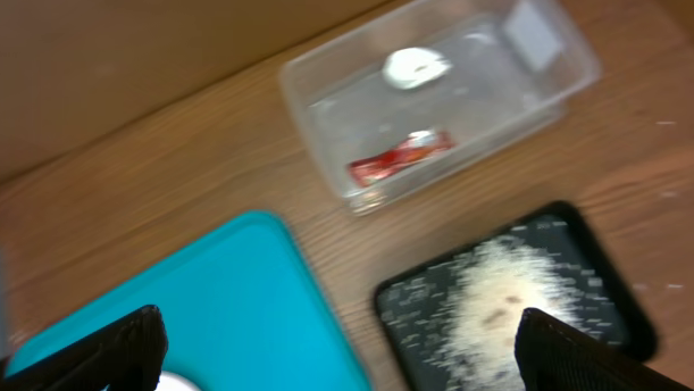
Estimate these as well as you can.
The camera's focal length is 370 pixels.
For this image, determine the depth of the point at 555,367. (in cm) Use a full sentence.
Along the camera's viewing axis, the point at 555,367 is 8.0 centimeters out.
For this image, determine the depth of the point at 523,172. (in cm) Use a full sentence.
The distance between the lens and the point at 523,172 is 48.9 centimeters.
Give me the depth of the point at 192,283. (in cm) Use a full sentence.
From the lens, the point at 192,283 is about 49.1 centimeters away.
How far from the camera would you say the point at 269,133 is? (in cm) Use a full sentence.
The point at 269,133 sits 53.5 centimeters from the camera.
Tell me the distance from the camera to the point at 336,304. (in cm) Use a full sentence.
The range from the camera to the point at 336,304 is 47.1 centimeters.
